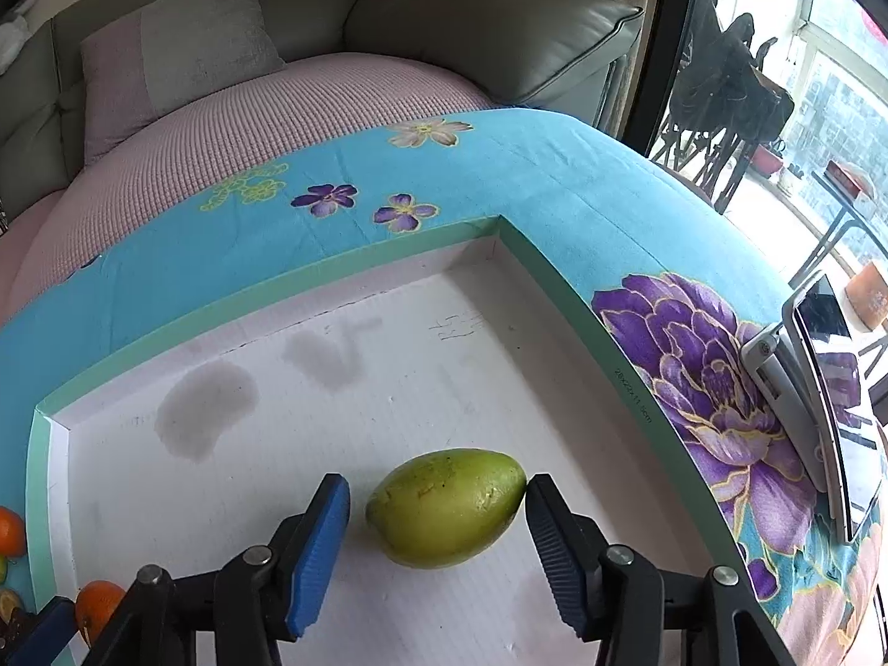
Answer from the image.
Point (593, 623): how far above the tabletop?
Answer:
0.067 m
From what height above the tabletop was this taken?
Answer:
0.148 m
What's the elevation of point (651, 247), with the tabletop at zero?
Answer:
0.000 m
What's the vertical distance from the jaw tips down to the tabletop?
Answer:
0.017 m
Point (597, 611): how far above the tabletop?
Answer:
0.067 m
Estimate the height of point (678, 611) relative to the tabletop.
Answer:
0.069 m
